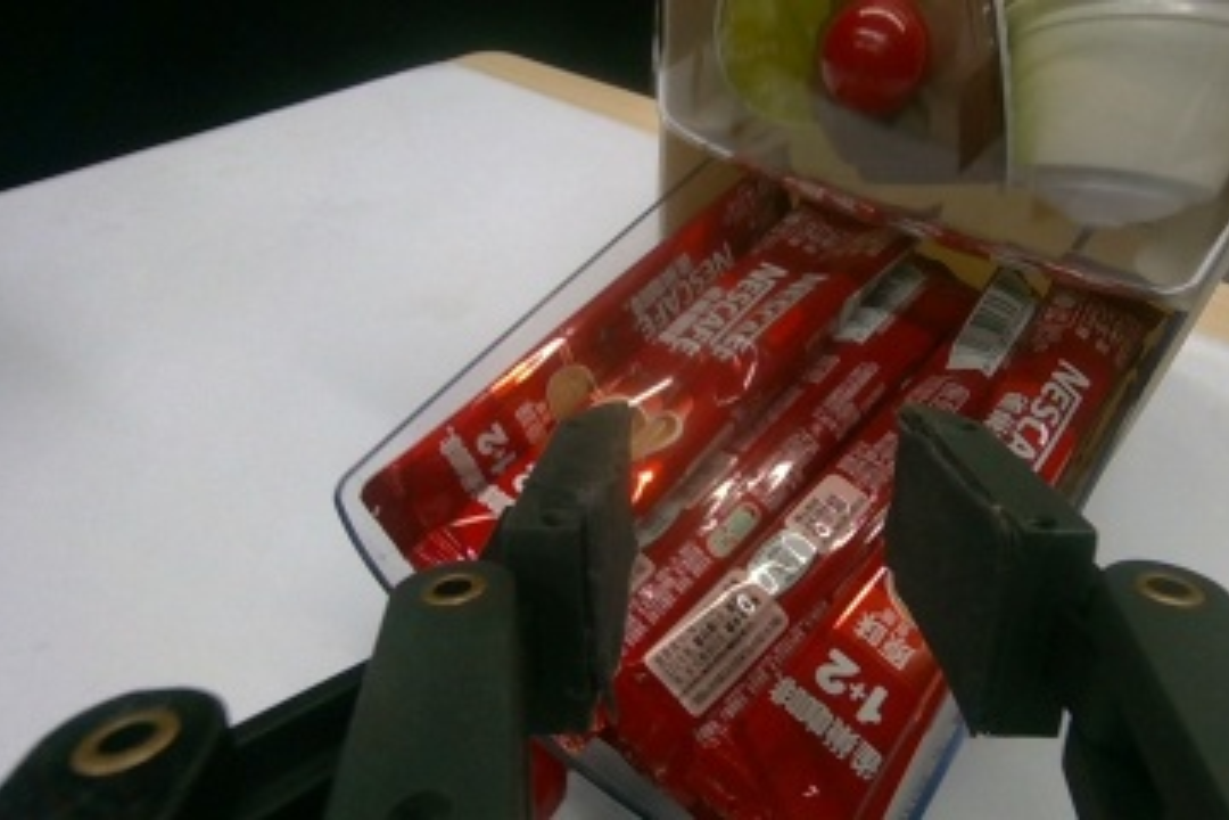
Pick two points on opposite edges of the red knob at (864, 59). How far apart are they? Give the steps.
True size ~ 1.7 cm
Opposite edges: (821, 59), (930, 59)
Apparent size = 930 - 821 = 109 px
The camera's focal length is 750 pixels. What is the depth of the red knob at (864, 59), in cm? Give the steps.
Depth = focal length * true size / apparent size = 750 * 1.7 / 109 = 11.7 cm
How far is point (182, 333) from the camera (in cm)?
27.9
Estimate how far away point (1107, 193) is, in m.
0.133
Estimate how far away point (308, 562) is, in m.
0.208
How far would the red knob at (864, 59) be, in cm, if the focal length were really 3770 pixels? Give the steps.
Depth = focal length * true size / apparent size = 3770 * 1.7 / 109 = 58.8 cm
